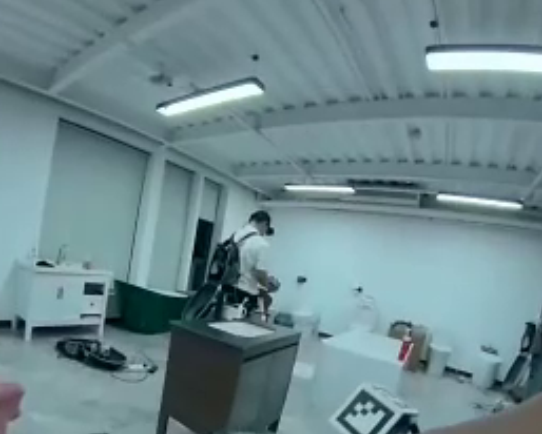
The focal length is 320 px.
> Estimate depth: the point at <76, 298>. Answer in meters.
Approximately 3.252 m.
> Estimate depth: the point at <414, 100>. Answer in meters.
Approximately 3.473 m.
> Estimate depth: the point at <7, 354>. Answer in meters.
Approximately 2.125 m.
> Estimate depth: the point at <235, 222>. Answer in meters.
Approximately 6.203 m.
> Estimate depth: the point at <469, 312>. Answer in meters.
Approximately 5.684 m.
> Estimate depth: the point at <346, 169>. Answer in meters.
Approximately 5.661 m.
